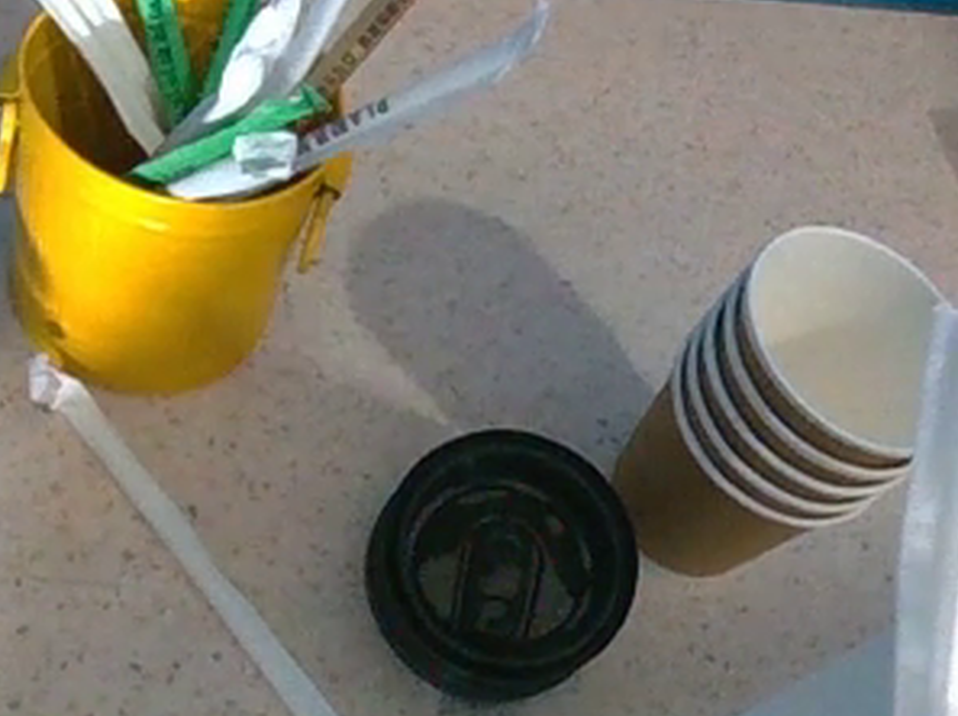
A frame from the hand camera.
Does the round black lid measure wider than 2 inches across? Answer yes or no. Yes
What's the distance from my viewpoint to the round black lid? 18 inches
